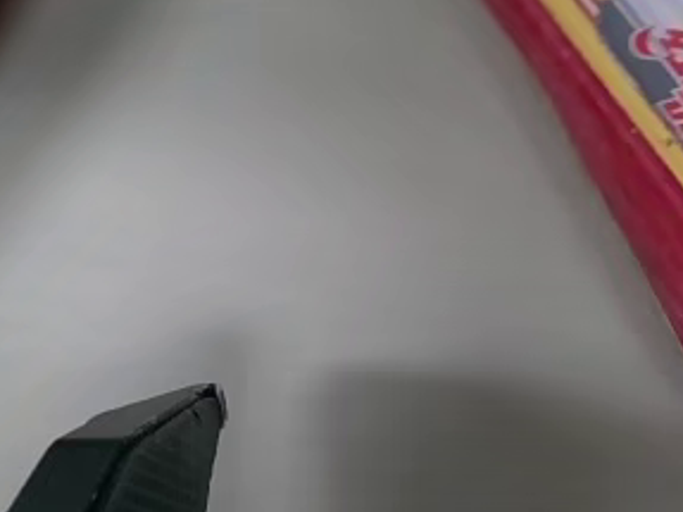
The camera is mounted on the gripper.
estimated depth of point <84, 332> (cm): 12.8
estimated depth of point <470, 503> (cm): 11.0
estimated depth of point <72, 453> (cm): 7.9
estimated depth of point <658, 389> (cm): 11.0
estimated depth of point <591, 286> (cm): 11.7
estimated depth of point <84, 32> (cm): 14.9
